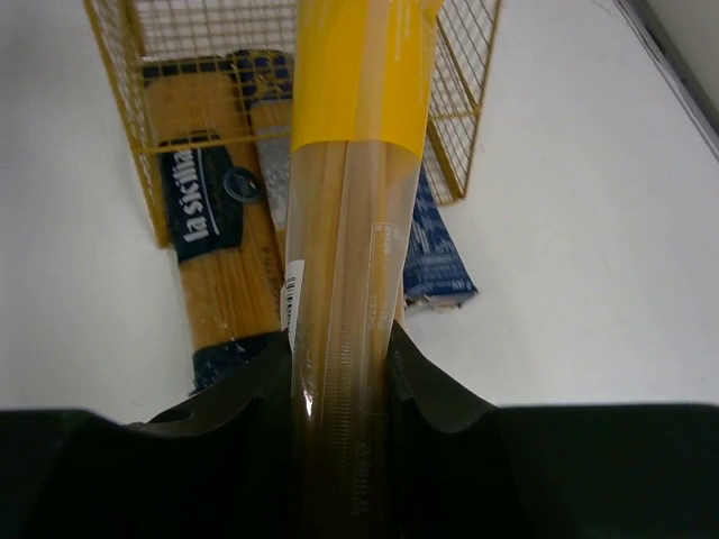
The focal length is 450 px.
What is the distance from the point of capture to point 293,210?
148 mm

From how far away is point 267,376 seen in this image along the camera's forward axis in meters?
0.096

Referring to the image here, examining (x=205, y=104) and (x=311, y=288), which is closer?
(x=311, y=288)

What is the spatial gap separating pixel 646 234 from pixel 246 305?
37.8cm

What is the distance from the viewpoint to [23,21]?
395mm

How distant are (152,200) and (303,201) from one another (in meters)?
0.210

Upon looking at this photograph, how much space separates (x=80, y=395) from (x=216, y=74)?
0.875 feet

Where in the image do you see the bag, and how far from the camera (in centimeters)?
[351, 168], 14.2 centimeters

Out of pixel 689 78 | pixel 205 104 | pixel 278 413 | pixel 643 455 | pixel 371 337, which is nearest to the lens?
pixel 643 455

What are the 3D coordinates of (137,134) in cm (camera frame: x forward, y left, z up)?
(29.3, 14.9, 9.2)

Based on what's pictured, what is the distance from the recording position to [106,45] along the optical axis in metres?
0.249

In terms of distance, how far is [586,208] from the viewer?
42.4cm

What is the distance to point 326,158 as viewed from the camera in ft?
0.477

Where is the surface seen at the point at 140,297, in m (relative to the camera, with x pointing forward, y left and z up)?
(0.321, 0.161, -0.018)

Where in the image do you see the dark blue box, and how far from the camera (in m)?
(436, 256), 0.310 m

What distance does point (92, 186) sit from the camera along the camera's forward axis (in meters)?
0.347

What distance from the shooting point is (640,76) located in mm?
513

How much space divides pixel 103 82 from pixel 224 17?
13.4cm

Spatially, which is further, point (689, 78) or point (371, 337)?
point (689, 78)
